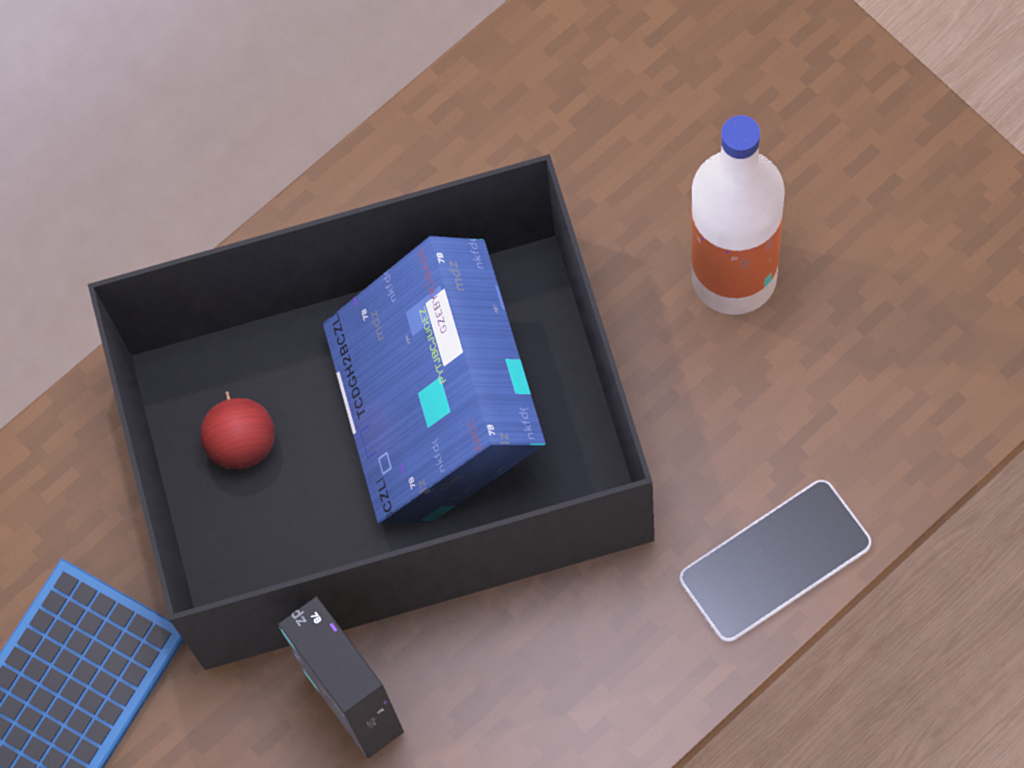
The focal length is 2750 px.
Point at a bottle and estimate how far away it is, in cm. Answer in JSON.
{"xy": [736, 222], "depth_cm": 224.3}
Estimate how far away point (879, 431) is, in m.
2.384
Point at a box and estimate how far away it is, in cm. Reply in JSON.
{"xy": [432, 381], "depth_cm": 228.6}
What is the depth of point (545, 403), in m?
2.407
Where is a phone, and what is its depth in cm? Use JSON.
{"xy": [775, 561], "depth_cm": 234.2}
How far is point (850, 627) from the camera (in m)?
3.072
